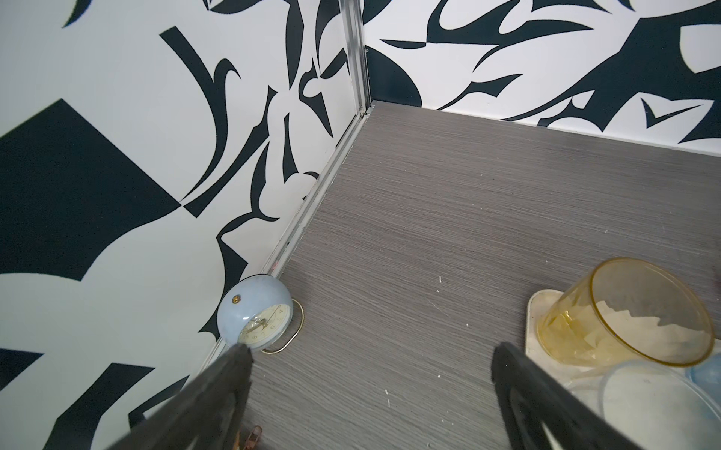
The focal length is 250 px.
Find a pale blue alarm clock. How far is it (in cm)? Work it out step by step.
Position in the image: (256, 305)
Edge pixels: (230, 289), (278, 337)
Apparent size = √((278 - 230)² + (337 - 289)²) = 68 px
Physical size ≈ 8.6 cm
Depth = focal length × physical size / apparent size = 250 × 8.6 / 68 = 31.6 cm
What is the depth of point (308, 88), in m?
0.465
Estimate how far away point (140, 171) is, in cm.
25.1
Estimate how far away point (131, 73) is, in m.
0.223
